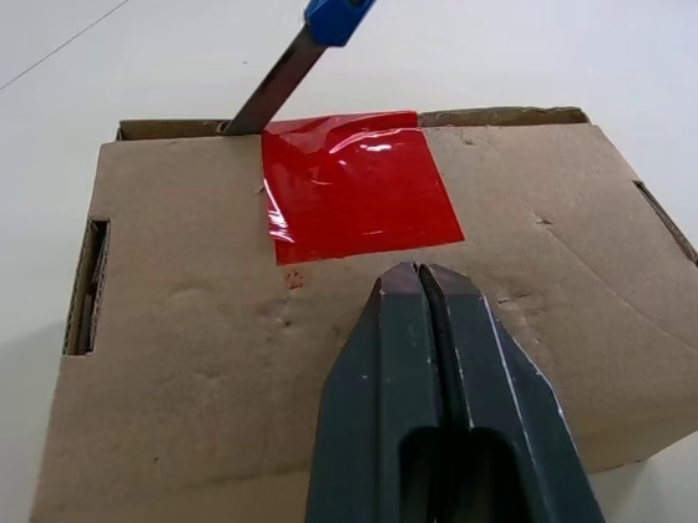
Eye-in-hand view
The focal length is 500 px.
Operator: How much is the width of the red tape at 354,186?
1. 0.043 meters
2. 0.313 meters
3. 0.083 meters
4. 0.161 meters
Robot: 1
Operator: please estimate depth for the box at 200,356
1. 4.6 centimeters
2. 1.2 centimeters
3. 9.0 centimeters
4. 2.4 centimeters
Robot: 3
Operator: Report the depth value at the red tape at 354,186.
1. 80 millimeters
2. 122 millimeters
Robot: 2
